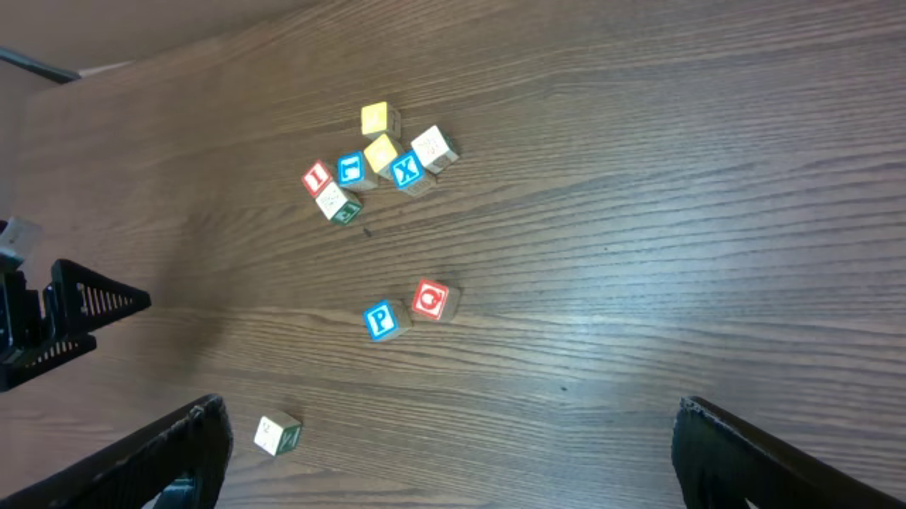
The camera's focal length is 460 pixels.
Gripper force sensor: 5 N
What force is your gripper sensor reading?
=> 5 N
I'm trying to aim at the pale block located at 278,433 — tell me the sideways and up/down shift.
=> Left 175 mm, then down 288 mm.
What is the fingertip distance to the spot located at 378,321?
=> 342 mm.
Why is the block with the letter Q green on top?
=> It isn't green; its top is red.
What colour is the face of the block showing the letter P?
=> Blue
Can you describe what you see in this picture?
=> Small lettered cubes in several colours are scattered on a dark wood-grain surface, with black gripper parts visible at the edges.
